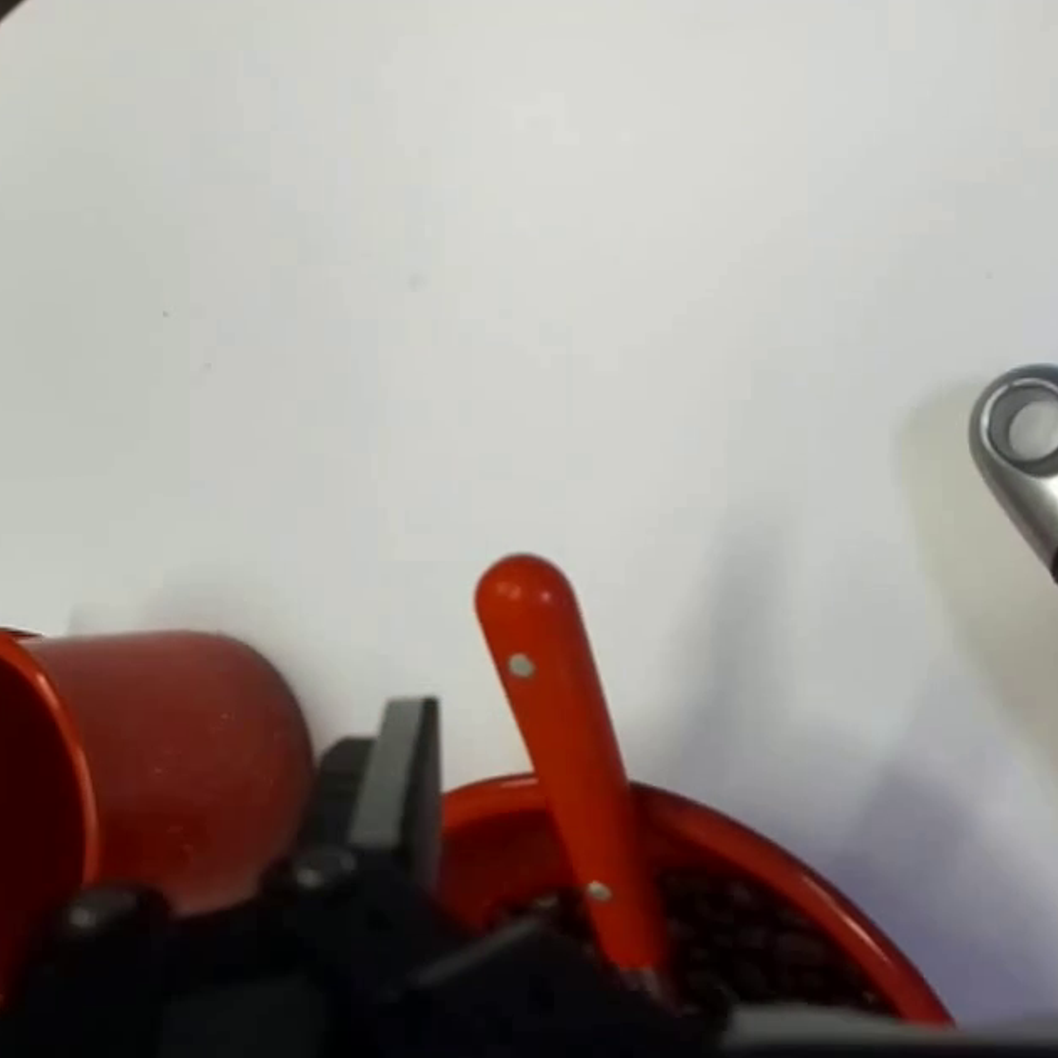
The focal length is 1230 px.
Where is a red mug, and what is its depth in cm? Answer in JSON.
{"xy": [79, 758], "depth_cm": 27.3}
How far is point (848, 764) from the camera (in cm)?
26.3
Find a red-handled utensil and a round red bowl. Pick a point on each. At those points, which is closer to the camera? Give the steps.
Red-handled utensil: pixel (528, 598), depth ≈ 20.0 cm
Round red bowl: pixel (506, 867), depth ≈ 29.0 cm
Compare the depths: 20.0 < 29.0
Closer to the camera: red-handled utensil
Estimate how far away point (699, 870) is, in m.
0.259
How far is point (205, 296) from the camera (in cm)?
35.1
